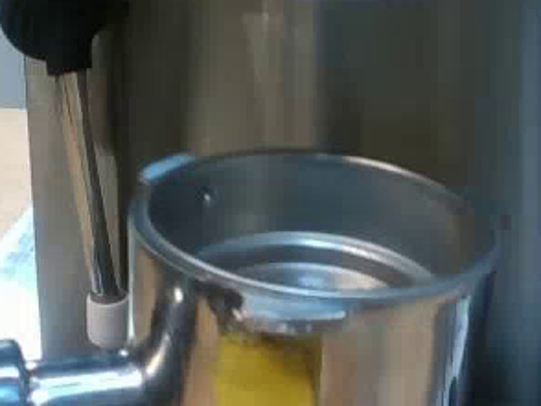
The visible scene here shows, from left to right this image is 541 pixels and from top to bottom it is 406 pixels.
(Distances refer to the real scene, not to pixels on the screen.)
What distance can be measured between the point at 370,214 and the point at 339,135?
0.089 m

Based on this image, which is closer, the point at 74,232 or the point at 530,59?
the point at 530,59

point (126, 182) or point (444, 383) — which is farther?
point (126, 182)

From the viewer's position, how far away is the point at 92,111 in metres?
0.308

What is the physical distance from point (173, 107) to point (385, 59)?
59mm

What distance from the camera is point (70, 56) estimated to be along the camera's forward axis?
0.959 ft

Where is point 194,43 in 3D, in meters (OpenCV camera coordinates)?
(-0.021, -0.044, 0.303)

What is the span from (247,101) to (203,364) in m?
0.137

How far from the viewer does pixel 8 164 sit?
0.653 m

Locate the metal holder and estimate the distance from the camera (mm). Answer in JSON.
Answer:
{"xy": [315, 313], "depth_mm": 170}

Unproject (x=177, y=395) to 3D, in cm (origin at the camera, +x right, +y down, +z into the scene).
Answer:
(-1.5, 3.2, 18.6)

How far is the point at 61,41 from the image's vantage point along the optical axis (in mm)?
290

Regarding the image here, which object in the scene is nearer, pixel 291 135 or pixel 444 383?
pixel 444 383

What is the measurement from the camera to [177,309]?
0.179 m

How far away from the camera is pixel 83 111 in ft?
0.990

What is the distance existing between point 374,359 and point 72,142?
15.5 centimetres

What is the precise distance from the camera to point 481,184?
306 mm

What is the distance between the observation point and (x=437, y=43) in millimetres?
292

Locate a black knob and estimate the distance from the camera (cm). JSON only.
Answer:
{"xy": [54, 10], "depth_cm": 28.9}
